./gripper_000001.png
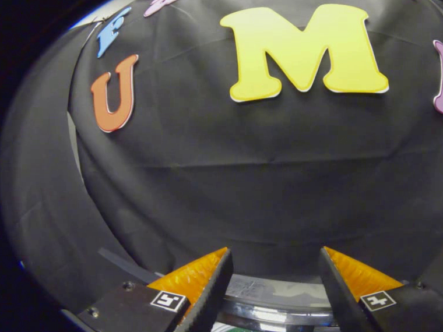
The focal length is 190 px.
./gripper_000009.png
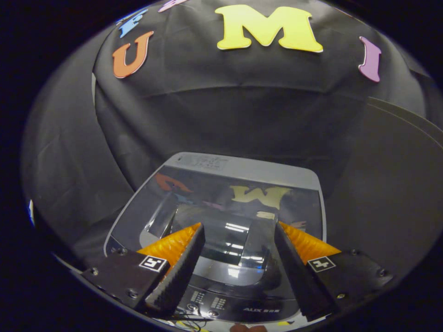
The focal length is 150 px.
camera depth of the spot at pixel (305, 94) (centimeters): 40.2
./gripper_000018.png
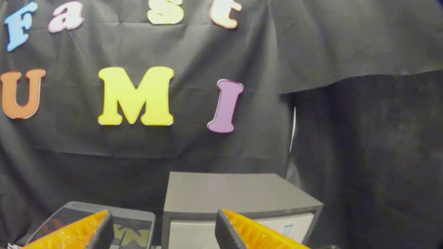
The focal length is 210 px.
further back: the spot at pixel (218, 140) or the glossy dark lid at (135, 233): spot at pixel (218, 140)
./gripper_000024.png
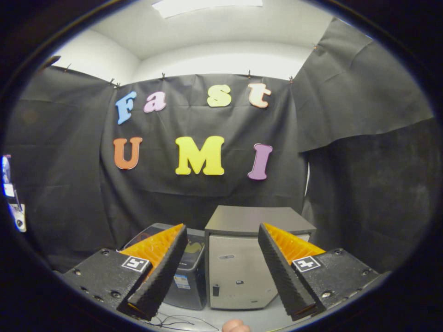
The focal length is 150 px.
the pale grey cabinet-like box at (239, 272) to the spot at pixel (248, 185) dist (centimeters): 72.4
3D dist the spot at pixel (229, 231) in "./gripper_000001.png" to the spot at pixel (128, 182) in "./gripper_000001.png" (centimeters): 47.0
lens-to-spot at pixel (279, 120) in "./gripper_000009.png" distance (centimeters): 50.6
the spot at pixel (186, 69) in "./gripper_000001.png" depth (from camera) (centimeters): 45.1
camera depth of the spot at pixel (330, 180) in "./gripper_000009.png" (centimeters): 60.5
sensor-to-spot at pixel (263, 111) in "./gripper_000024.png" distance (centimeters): 105.6
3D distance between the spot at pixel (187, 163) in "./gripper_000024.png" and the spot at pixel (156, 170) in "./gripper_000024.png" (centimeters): 26.7
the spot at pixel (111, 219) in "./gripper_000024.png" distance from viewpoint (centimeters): 103.9
